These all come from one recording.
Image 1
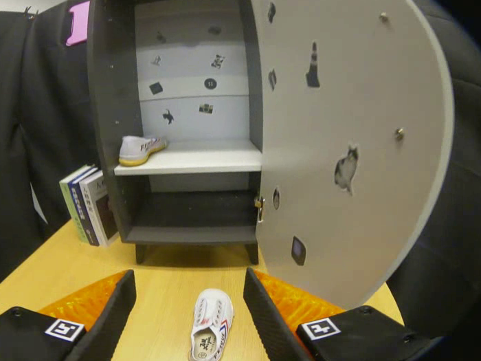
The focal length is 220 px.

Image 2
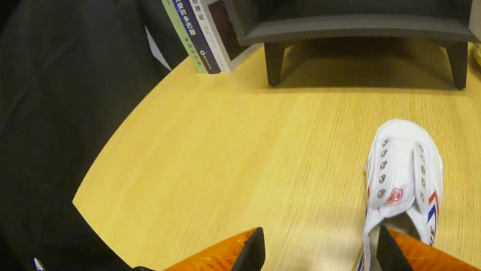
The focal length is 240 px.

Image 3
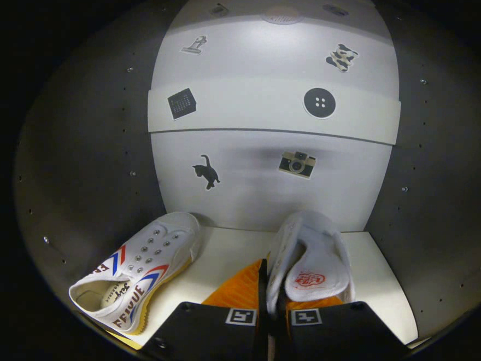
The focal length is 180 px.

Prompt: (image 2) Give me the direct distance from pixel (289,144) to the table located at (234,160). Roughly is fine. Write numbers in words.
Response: Nine centimetres.

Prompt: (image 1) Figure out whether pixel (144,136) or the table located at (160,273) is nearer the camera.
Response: The table located at (160,273).

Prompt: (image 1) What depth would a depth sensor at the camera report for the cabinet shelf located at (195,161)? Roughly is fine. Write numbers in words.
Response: Fifty centimetres.

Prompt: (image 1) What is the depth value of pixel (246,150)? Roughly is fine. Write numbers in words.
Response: Fifty-eight centimetres.

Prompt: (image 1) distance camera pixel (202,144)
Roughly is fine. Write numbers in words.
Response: Sixty-five centimetres.

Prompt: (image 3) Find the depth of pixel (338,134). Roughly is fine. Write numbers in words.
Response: Nineteen centimetres.

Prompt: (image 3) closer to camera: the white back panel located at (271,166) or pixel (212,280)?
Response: Pixel (212,280).

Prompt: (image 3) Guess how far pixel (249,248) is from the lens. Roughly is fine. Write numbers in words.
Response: Twenty-two centimetres.

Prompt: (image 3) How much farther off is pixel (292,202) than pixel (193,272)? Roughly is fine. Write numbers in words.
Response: Six centimetres.

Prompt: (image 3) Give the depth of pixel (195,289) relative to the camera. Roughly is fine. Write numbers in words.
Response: Sixteen centimetres.

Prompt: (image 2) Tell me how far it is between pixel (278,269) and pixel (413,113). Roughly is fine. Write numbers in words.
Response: Thirty centimetres.

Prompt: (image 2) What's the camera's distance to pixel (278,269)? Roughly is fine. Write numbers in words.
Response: Twenty-one centimetres.

